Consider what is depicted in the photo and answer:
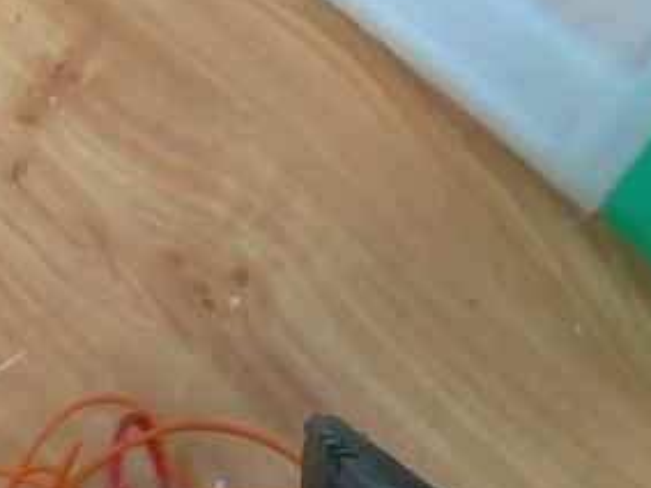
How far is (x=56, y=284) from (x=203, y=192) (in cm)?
5.0

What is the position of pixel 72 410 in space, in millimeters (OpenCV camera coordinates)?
(-67, 44, 253)

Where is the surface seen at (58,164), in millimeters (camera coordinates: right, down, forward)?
(-81, -24, 292)

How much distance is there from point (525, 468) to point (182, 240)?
10.7 centimetres

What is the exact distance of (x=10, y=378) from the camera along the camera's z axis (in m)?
0.26

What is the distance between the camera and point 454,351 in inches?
10.18

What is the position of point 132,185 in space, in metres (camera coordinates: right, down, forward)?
(-0.057, -0.017, 0.287)

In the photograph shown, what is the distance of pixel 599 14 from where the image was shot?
30.5 centimetres

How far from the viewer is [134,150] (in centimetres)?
29.3

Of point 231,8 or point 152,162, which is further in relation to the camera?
point 231,8

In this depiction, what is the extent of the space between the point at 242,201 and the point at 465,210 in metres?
0.06

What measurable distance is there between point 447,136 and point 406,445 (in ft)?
0.30

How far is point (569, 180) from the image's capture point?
0.807 feet

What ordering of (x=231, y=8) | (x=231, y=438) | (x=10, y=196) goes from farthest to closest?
1. (x=231, y=8)
2. (x=10, y=196)
3. (x=231, y=438)

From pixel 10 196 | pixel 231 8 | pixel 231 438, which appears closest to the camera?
pixel 231 438

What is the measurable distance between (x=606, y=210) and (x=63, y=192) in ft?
0.48

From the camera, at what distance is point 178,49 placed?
1.017ft

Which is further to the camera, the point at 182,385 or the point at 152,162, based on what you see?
the point at 152,162

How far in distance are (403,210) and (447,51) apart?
0.04m

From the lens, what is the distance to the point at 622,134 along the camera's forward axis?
0.777 feet

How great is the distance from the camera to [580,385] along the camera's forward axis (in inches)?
9.98

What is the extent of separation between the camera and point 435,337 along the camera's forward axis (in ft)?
0.85

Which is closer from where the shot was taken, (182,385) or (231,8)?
(182,385)
